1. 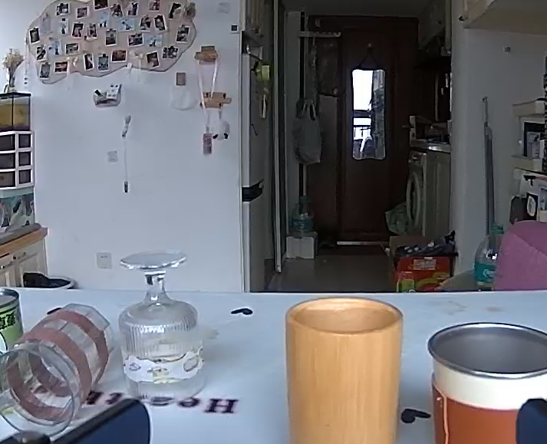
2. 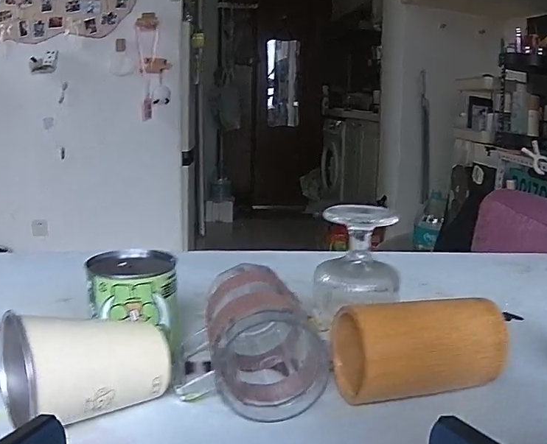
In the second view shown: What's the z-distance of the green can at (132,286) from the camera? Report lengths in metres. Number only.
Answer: 0.38
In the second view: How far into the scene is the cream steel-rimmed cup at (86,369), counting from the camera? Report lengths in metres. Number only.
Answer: 0.30
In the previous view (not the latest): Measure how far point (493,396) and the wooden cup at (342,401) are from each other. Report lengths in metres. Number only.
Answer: 0.08
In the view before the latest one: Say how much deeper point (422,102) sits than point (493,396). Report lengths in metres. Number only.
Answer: 4.12
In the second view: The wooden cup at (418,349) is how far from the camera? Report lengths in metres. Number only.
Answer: 0.34
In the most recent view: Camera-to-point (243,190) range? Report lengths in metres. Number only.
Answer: 4.52
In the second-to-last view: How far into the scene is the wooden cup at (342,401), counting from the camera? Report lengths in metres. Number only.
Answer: 0.30
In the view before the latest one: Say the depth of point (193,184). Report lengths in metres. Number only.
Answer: 2.63
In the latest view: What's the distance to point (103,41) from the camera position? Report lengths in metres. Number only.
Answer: 2.35
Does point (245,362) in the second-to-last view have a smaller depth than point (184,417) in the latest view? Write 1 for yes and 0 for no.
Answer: 0
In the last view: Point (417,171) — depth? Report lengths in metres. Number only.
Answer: 2.51
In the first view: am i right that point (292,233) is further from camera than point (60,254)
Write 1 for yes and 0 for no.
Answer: 1
